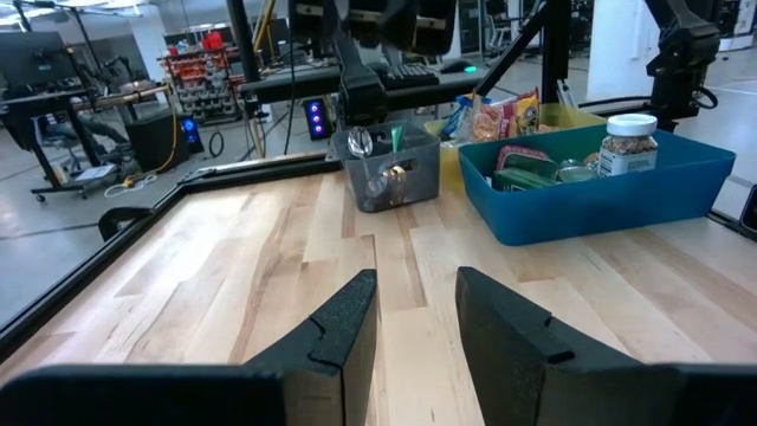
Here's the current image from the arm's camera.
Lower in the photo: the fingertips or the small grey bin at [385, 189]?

the fingertips

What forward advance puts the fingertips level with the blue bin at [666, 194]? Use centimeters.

28.3 centimeters

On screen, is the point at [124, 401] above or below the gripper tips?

below

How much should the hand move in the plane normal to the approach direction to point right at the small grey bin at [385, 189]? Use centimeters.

left by 0.8 centimeters, then down by 9.1 centimeters

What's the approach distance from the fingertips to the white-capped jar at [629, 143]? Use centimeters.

30.5 centimeters

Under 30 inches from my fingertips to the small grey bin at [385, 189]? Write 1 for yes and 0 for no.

1

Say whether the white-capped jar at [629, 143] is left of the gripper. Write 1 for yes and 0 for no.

0

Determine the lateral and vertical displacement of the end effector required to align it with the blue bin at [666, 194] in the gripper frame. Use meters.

right by 0.285 meters, then down by 0.057 meters

